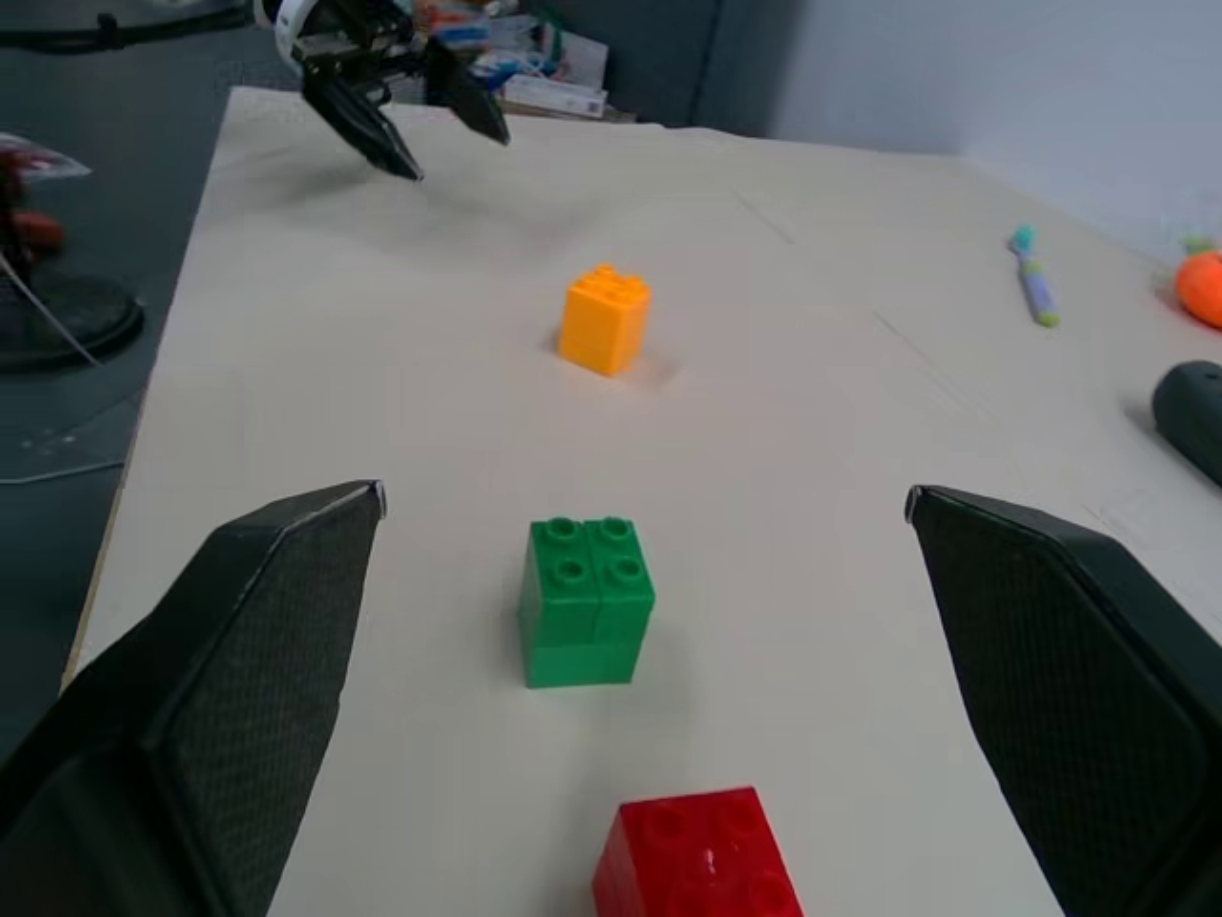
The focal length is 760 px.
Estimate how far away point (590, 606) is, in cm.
19.7
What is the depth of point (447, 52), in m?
0.424
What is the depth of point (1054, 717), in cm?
7.0
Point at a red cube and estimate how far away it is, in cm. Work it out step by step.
Position in the image: (684, 854)
Opposite edges: (604, 852), (778, 852)
Span in the image = 778 - 604 = 174 px
True span ≈ 3.5 cm
Depth = focal length × true span / span in the image = 760 × 3.5 / 174 = 15.3 cm
